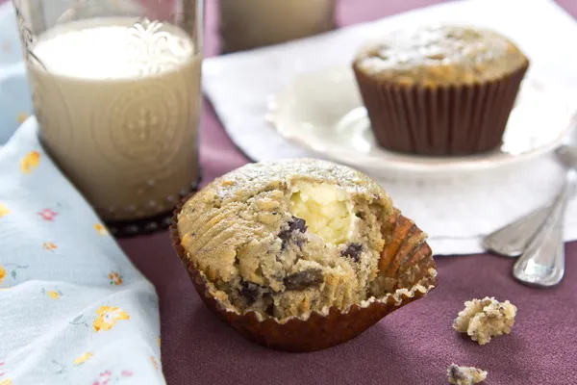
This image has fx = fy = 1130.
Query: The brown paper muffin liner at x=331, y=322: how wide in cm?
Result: In reality, the brown paper muffin liner at x=331, y=322 is 6.7 cm wide.
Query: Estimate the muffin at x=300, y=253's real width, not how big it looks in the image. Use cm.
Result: The width of the muffin at x=300, y=253 is 5.9 cm.
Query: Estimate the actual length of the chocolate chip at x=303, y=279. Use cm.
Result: The span of the chocolate chip at x=303, y=279 along its longest direction is 1.1 cm.
